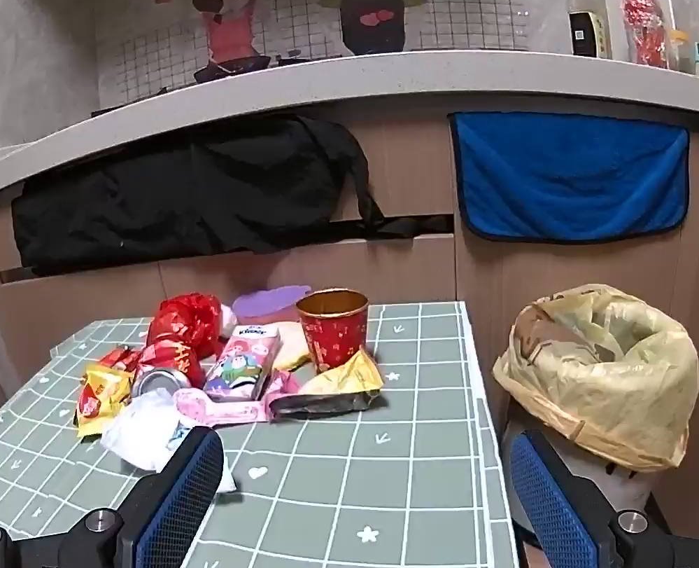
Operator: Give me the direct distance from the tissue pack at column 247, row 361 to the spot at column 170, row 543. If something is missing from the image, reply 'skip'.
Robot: 362 mm
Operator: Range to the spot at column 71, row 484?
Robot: 303 mm
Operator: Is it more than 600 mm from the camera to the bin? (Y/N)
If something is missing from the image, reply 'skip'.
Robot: N
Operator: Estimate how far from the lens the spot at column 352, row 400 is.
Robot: 375 mm
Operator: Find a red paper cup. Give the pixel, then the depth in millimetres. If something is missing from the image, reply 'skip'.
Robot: column 332, row 327, 398 mm
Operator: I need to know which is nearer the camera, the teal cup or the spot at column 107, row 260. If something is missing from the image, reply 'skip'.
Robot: skip
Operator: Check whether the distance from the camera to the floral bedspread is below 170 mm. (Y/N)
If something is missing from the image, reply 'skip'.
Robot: skip
